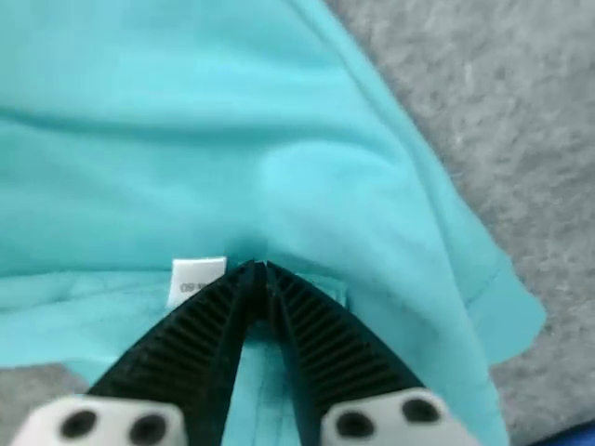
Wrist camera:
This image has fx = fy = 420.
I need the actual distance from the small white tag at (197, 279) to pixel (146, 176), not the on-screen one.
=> 0.036 m
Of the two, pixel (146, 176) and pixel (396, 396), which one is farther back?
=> pixel (146, 176)
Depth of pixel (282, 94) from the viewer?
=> 0.115 m
